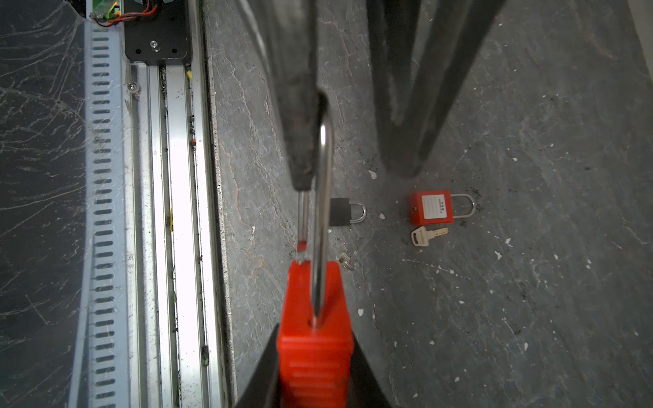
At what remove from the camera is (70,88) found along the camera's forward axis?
26.3cm

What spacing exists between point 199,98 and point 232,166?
9.0 centimetres

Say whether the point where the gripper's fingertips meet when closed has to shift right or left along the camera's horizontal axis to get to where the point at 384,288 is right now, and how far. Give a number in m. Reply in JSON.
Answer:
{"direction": "right", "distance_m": 0.090}

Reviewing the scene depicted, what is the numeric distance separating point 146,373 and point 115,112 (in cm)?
27.2

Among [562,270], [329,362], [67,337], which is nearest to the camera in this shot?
[329,362]

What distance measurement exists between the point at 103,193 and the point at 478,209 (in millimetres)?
461

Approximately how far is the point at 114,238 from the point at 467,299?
425mm

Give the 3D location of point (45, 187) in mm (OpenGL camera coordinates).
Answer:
(-287, 16, -247)

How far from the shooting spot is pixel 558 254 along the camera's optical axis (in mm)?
320

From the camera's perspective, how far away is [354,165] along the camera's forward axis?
0.298m

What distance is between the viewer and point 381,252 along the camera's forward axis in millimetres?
288

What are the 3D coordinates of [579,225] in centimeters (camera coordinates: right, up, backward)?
(38.5, -2.9, -33.0)

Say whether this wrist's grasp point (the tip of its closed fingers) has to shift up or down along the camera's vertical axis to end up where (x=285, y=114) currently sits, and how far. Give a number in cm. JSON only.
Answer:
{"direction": "up", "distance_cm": 6.9}

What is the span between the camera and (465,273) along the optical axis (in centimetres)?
29.9

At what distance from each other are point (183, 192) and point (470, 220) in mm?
367

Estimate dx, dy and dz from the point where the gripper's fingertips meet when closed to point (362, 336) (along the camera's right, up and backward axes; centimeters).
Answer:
(6.0, -9.7, -17.8)

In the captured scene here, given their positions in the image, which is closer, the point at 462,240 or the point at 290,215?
the point at 290,215

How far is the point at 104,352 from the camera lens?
236 millimetres

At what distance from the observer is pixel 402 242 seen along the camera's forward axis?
29.3 cm

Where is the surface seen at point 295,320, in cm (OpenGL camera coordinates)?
(-0.5, -3.1, -6.4)

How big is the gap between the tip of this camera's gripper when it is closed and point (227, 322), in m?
0.203

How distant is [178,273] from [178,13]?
0.971 feet

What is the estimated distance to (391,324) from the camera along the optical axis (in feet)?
0.914

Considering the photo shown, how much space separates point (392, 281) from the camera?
285 millimetres

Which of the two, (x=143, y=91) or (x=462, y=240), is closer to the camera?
(x=143, y=91)

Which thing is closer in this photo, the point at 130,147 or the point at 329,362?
the point at 329,362

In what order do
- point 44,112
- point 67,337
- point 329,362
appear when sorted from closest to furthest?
point 329,362 → point 67,337 → point 44,112
